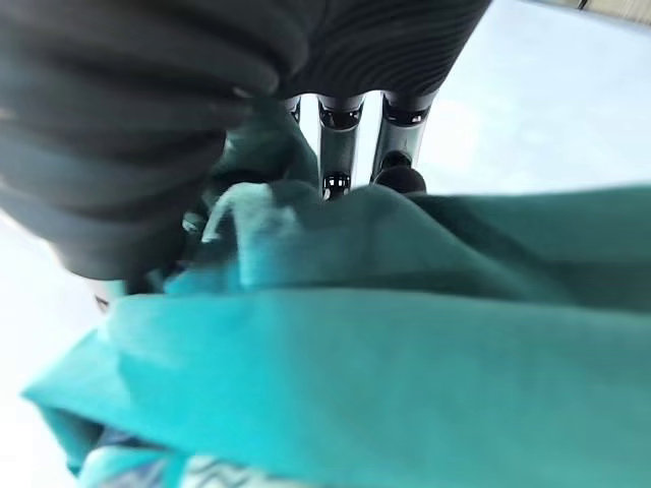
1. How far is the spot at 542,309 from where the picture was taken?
6.9 cm
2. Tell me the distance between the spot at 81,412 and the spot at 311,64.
8.7 cm
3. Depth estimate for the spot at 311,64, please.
7.3 cm
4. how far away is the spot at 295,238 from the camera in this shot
8.2 cm
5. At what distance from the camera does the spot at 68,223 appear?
6.3 cm
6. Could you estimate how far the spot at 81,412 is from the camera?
6.4 cm
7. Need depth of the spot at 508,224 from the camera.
8.0 cm
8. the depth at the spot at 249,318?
6.9 cm
